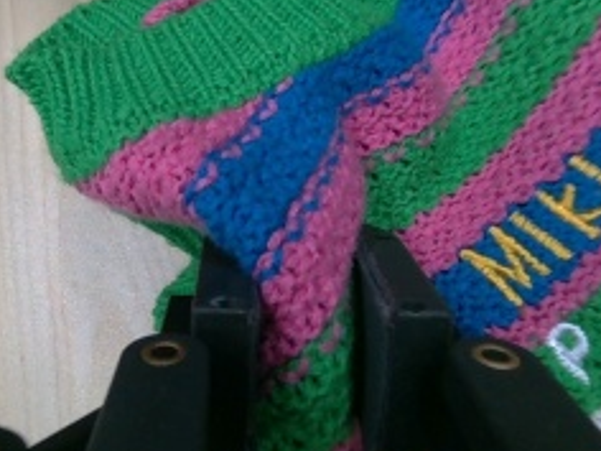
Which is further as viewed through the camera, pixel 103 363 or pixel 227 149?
pixel 103 363

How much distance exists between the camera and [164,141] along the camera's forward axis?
0.082m

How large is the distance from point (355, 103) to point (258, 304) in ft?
0.138

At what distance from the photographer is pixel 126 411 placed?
56 millimetres

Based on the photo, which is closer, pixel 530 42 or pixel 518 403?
pixel 518 403

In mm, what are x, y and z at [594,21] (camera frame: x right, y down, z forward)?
(48, -34, 97)

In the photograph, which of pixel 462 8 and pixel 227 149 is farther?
pixel 462 8

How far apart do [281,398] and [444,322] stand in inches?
0.96

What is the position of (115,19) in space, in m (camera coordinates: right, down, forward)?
(-0.032, -0.036, 0.093)

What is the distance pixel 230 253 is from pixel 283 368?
0.018 meters

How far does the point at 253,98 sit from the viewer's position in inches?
3.45

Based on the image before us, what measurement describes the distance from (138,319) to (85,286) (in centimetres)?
1.7

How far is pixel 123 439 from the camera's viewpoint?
2.04 inches

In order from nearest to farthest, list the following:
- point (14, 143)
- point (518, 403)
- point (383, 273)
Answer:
1. point (518, 403)
2. point (383, 273)
3. point (14, 143)

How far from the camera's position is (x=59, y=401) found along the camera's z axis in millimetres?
129

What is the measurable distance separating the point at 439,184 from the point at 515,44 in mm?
28

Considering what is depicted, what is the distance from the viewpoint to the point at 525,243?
92 mm

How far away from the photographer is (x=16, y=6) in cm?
16.6

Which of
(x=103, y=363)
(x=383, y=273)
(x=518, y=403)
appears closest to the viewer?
(x=518, y=403)

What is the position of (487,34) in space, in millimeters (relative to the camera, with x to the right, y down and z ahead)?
(33, -35, 104)

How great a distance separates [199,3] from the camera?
3.75 inches

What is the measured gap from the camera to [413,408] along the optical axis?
7.5 centimetres

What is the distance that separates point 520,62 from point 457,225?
31mm
